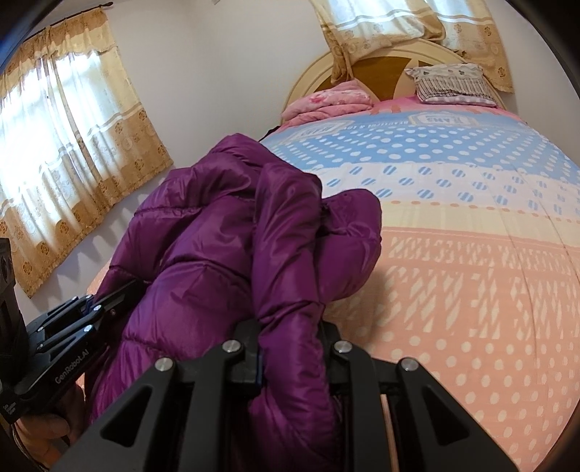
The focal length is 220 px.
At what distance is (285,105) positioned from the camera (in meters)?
1.707

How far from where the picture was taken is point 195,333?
0.322 feet

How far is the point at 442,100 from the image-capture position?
32.22 inches

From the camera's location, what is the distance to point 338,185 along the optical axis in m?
0.413

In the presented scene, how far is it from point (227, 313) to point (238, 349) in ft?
0.128

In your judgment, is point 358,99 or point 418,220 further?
point 358,99

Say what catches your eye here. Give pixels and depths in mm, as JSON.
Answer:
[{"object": "dotted quilt", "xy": [471, 283], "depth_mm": 162}]

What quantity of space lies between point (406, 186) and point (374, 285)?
8.80 inches

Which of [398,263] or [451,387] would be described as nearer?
[451,387]

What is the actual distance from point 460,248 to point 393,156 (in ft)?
1.063

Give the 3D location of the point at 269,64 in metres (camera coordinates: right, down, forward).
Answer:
(-0.121, -1.636, 1.483)

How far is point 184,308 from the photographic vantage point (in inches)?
4.04

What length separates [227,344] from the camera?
0.258 feet

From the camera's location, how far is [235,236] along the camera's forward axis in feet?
0.410

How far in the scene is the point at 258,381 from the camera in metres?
0.068

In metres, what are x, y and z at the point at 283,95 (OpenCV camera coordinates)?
(0.002, -1.367, 1.662)

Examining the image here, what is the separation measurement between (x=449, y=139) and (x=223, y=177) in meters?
0.624
